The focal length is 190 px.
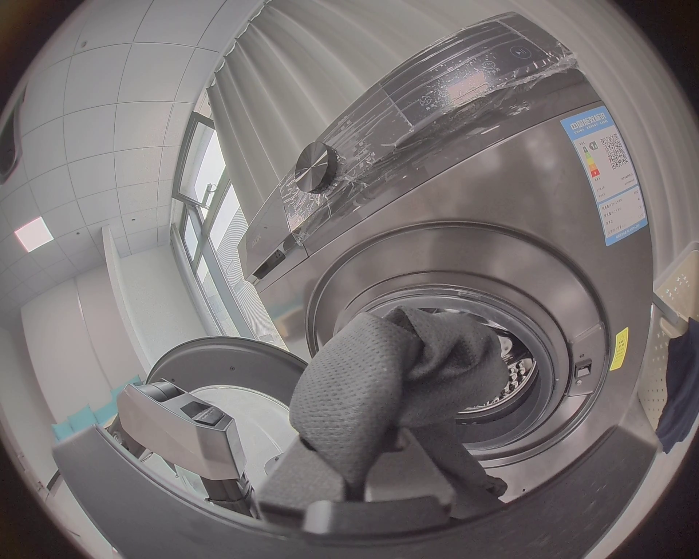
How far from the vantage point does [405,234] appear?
179 mm

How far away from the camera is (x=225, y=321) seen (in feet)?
8.16

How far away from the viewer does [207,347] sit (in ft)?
0.87

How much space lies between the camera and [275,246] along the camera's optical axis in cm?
27.2

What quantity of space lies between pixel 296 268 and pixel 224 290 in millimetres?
2615

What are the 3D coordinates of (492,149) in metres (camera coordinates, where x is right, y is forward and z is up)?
(0.112, 0.108, 0.103)

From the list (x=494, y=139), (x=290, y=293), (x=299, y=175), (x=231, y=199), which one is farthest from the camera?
(x=231, y=199)

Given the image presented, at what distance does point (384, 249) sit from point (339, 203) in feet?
0.23

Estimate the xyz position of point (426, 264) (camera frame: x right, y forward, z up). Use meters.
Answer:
(0.078, 0.184, 0.016)

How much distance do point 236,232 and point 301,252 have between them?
197.4cm

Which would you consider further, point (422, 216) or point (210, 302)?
point (210, 302)

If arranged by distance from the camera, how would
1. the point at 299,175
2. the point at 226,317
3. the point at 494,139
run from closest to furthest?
1. the point at 494,139
2. the point at 299,175
3. the point at 226,317

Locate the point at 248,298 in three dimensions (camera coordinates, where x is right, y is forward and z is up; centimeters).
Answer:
(-122.7, 212.2, -23.6)

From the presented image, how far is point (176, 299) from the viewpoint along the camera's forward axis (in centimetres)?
242.4

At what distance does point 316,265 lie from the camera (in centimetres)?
25.3

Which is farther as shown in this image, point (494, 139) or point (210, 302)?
point (210, 302)

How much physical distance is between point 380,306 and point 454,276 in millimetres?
91

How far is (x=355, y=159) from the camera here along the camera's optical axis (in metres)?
0.17

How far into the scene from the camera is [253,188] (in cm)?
99.1

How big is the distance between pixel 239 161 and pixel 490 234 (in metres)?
1.42

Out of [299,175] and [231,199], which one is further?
[231,199]

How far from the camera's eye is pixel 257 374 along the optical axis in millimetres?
282

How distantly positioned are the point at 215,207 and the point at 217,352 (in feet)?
7.52
